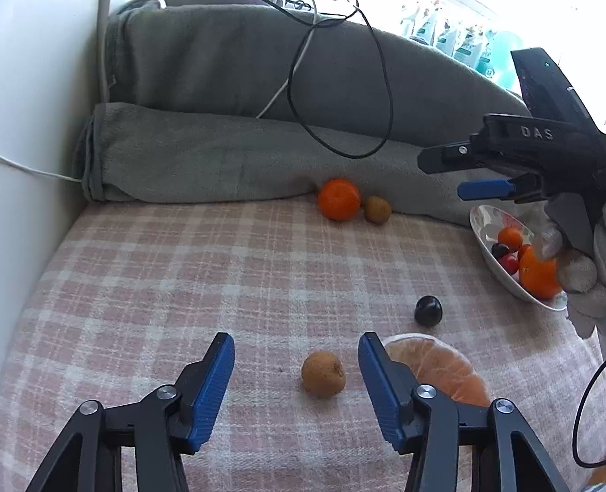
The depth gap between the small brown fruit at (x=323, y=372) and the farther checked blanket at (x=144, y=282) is 40 mm.
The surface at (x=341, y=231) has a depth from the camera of 267 mm.
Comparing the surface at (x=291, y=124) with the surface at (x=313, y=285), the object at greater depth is the surface at (x=291, y=124).
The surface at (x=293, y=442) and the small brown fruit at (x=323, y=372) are 44 mm apart.
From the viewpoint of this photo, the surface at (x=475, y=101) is 271 mm away.
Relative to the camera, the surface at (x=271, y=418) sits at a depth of 132 mm.
